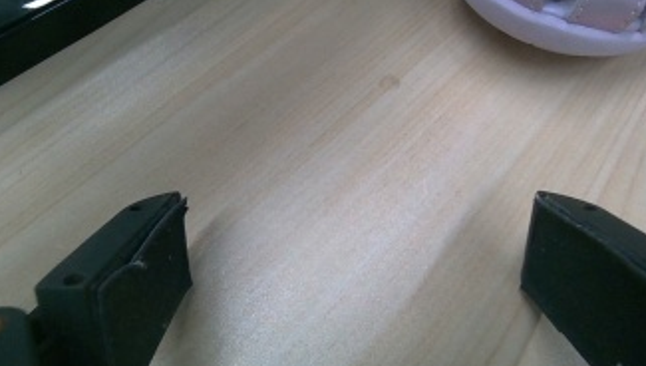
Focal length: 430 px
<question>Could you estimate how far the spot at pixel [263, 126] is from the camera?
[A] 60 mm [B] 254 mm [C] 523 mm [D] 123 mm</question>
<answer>D</answer>
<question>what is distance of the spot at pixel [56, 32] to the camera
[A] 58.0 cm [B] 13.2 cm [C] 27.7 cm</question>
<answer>B</answer>
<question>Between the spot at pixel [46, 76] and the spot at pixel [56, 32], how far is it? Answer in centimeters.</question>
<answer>1.4 cm.</answer>
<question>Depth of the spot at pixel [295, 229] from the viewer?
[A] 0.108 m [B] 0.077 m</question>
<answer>A</answer>
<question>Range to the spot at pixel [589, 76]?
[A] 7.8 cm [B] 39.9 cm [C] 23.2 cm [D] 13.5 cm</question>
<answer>D</answer>
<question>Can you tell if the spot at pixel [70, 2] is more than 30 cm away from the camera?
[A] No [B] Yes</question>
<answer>A</answer>
